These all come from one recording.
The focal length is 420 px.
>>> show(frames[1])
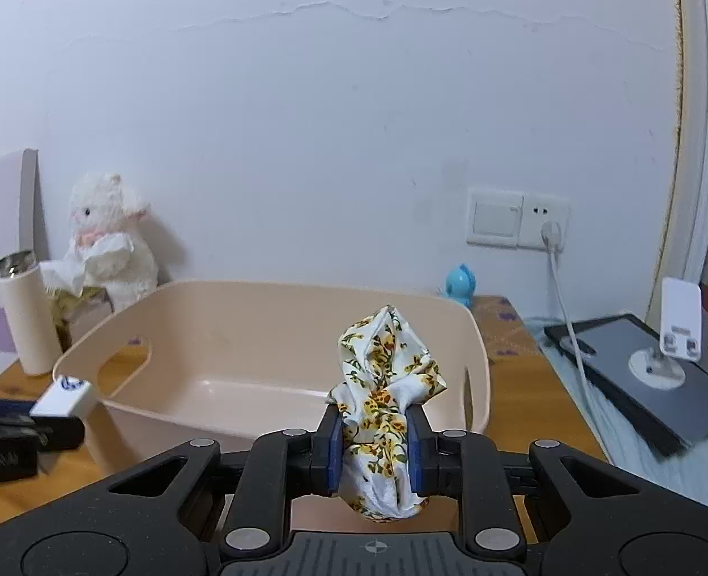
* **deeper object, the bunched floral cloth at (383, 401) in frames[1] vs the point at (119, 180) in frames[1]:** The point at (119, 180) in frames[1]
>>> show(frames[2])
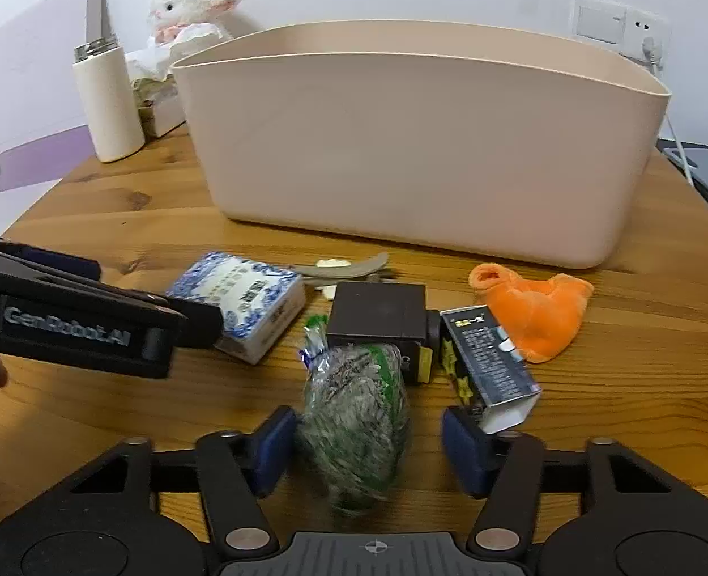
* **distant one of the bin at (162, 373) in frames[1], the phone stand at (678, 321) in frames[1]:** The phone stand
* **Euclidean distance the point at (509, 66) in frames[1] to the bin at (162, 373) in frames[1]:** 24.8 inches
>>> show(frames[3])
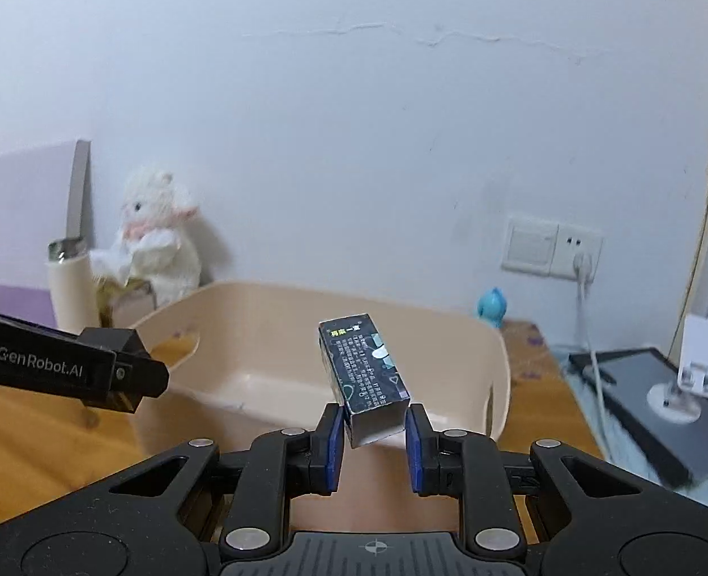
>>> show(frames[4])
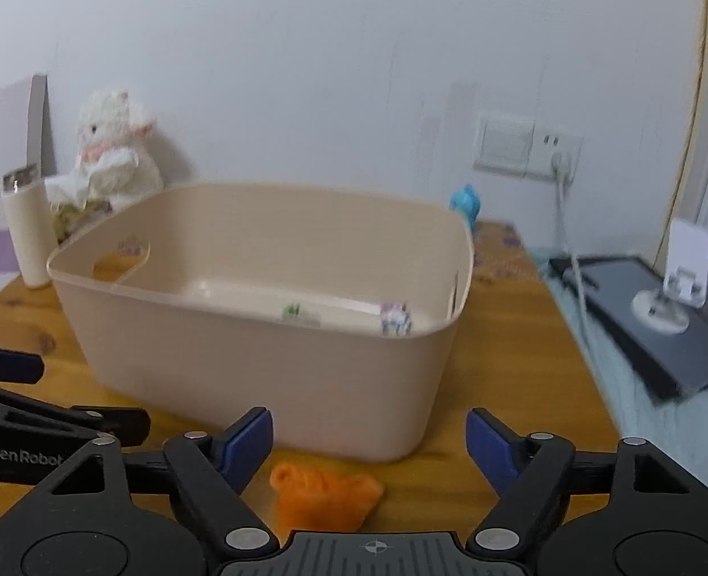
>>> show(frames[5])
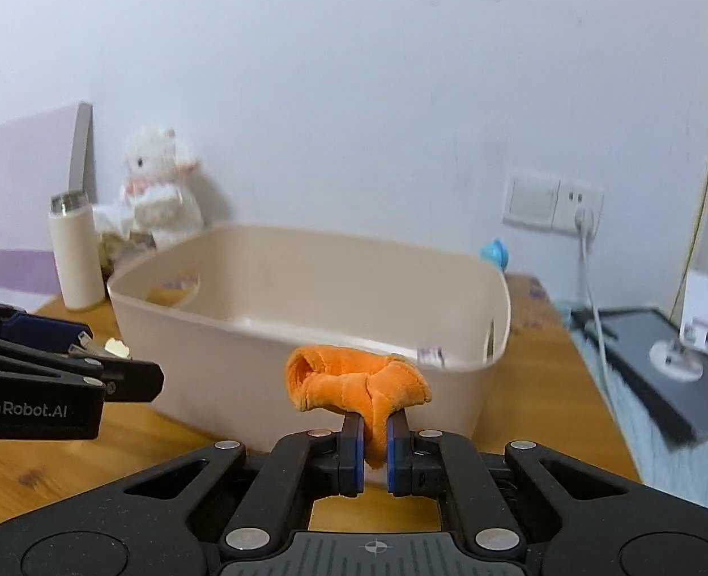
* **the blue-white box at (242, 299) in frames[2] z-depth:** 7.8 inches
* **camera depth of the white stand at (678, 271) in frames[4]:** 17.3 inches
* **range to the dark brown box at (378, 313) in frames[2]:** 6.8 inches
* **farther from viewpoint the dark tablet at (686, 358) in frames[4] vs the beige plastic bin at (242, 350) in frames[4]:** The dark tablet
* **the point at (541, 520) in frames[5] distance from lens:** 2.5 inches
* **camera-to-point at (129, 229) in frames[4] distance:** 14.0 inches
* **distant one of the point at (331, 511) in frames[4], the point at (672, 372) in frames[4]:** The point at (672, 372) in frames[4]
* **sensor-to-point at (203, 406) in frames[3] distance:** 9.6 inches
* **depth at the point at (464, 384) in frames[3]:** 15.5 inches
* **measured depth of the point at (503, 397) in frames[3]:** 10.6 inches
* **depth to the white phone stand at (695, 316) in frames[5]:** 17.6 inches
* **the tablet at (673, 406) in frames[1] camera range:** 17.3 inches
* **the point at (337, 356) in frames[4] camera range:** 8.1 inches
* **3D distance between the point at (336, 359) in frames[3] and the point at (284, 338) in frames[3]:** 12.3 inches
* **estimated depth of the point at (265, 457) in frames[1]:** 3.3 inches
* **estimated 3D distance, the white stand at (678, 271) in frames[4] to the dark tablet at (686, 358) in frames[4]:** 4.6 inches
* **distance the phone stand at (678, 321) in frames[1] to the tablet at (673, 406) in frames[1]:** 4.6 inches
